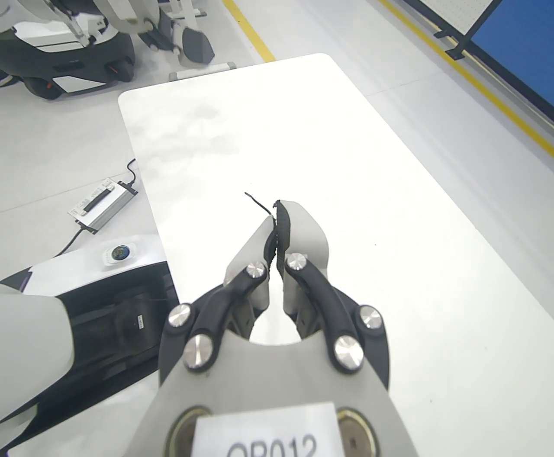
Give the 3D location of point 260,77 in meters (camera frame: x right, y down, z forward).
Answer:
(-0.050, -0.370, 0.514)

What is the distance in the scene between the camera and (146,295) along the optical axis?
0.67m

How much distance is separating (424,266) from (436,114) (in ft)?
5.15

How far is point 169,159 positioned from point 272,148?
0.22 meters

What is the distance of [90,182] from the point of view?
111.2 cm

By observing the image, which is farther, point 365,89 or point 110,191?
point 365,89

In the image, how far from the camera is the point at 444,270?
368 millimetres

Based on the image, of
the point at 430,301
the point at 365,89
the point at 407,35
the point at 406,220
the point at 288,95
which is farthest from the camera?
the point at 407,35

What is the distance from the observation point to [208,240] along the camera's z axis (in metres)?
0.35

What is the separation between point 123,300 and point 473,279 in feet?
3.14

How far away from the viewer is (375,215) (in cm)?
39.9

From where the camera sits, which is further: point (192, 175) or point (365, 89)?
point (365, 89)

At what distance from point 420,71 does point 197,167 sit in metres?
2.02

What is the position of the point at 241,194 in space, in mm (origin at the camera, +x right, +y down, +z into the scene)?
(-75, -47, 390)

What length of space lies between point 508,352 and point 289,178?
48.6 cm

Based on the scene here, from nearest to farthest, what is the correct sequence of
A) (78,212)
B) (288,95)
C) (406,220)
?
(406,220) < (288,95) < (78,212)

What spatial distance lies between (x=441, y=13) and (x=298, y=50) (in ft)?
4.18

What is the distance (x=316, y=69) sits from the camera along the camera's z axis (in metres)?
0.55

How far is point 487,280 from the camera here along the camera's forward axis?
0.37 metres

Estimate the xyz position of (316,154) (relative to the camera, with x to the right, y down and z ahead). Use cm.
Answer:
(8.3, -14.2, 44.0)

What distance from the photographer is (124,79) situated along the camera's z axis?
1364 millimetres

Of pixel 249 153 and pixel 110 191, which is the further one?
pixel 110 191

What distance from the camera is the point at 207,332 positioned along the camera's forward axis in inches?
2.44
